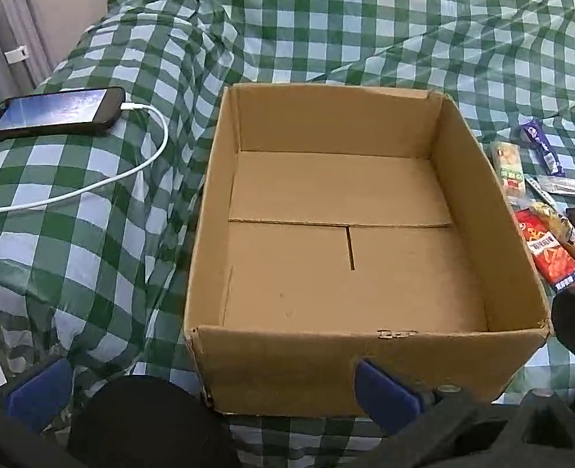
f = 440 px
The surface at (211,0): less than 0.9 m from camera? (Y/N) Y
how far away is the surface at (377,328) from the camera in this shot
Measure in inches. About 15.5 in from the camera.
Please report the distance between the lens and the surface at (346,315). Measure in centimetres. I'd say 40.3 cm.
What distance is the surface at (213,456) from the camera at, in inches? I'd say 12.3 in.
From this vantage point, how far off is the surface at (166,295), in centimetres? About 43.6 cm from the camera.
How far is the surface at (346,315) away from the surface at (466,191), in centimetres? Around 19.6 cm, point to point.
